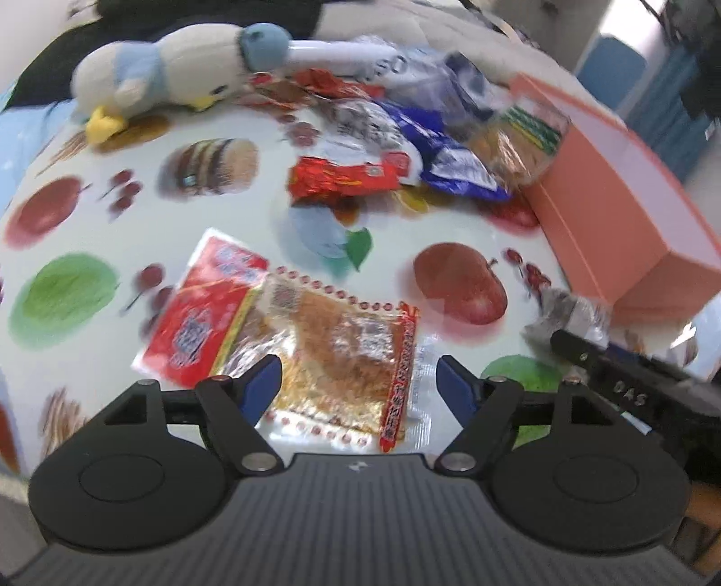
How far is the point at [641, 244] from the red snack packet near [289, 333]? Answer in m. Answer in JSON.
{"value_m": 0.293}
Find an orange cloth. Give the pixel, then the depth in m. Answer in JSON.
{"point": null, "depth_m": null}
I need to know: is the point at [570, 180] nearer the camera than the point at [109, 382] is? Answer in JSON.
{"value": false}
